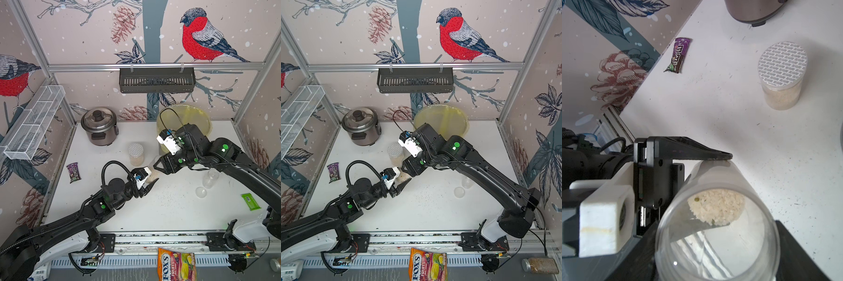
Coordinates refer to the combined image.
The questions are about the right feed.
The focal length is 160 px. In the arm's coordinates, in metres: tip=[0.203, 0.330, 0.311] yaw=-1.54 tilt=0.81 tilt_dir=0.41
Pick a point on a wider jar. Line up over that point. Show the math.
Wider jar: pixel (782, 75)
Going straight down, the gripper lands at: (765, 197)
Offset right in the picture: about 0.055 m
Offset up in the picture: about 0.200 m
Picture right, in the arm's axes = (cos(yaw), sin(yaw)) = (cos(-1.54), sin(-1.54)) = (0.031, -1.000)
Picture up, in the arm's axes = (-sin(yaw), cos(yaw)) = (1.000, 0.031)
Move = offset right * picture right + offset up * picture up = 0.055 * (0.031, -1.000) + 0.200 * (1.000, 0.031) = (0.202, -0.049) m
Target = tip + move = (0.203, 0.330) + (0.202, -0.049) = (0.405, 0.281) m
Distance to move = sqrt(0.202^2 + (-0.049)^2) = 0.208 m
Lined up before the move (within 0.02 m)? 0.208 >= 0.02, so no
